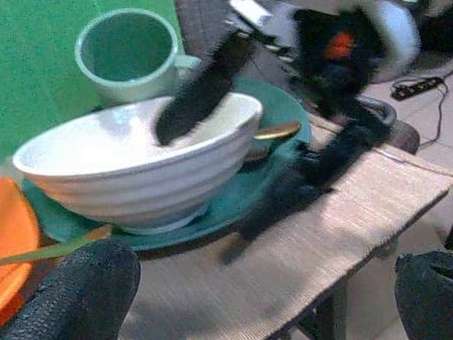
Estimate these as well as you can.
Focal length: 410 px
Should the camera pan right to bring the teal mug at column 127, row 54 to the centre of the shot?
no
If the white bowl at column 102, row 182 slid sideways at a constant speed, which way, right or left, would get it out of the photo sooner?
left
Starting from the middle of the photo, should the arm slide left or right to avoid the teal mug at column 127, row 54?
right
